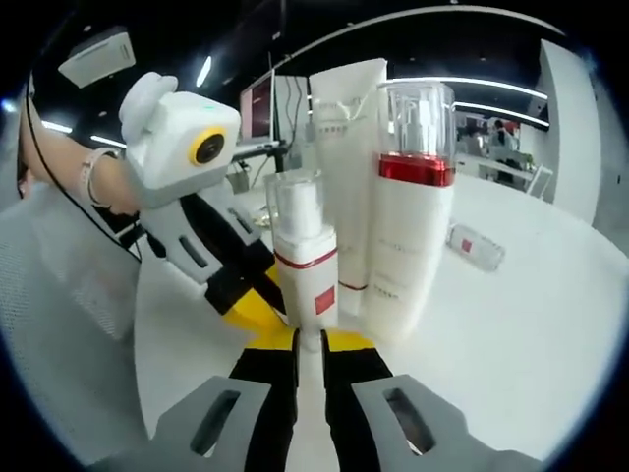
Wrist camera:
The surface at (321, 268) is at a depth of 10cm.
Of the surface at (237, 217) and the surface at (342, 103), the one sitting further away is the surface at (237, 217).
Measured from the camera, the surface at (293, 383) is 6cm away.
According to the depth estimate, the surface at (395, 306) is 11cm from the camera.
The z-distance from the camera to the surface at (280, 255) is 11cm.
